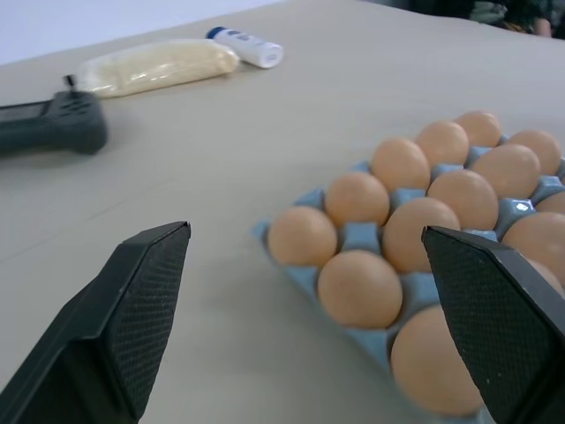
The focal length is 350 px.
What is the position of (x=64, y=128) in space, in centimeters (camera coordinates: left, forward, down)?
(19.4, 30.7, -7.5)

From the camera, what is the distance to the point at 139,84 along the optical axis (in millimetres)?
428

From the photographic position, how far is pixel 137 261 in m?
0.069

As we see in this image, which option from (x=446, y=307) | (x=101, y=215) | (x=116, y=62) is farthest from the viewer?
(x=116, y=62)

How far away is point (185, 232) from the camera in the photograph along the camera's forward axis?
101mm

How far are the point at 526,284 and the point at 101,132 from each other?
13.51 inches

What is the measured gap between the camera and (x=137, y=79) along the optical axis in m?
0.425

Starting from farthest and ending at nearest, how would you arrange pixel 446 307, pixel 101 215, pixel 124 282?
pixel 101 215 > pixel 446 307 > pixel 124 282

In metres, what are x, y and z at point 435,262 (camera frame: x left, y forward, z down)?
(-0.043, 0.097, 0.014)

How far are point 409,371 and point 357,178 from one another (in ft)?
0.360

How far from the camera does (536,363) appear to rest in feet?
0.193

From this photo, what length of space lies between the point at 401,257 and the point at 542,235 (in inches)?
3.15

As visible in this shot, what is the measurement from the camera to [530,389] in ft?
0.200

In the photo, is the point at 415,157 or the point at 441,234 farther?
the point at 415,157

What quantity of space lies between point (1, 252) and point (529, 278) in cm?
30.3

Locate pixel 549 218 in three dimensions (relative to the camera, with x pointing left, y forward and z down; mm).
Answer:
(-147, 190, 3)

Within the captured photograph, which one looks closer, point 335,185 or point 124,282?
point 124,282

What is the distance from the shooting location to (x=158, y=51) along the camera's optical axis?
0.435 metres

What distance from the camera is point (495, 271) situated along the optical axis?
0.069m

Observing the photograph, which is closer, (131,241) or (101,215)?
(131,241)

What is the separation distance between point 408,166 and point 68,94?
0.331m

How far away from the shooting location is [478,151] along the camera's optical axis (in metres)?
0.259

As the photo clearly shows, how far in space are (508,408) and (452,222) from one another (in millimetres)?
134
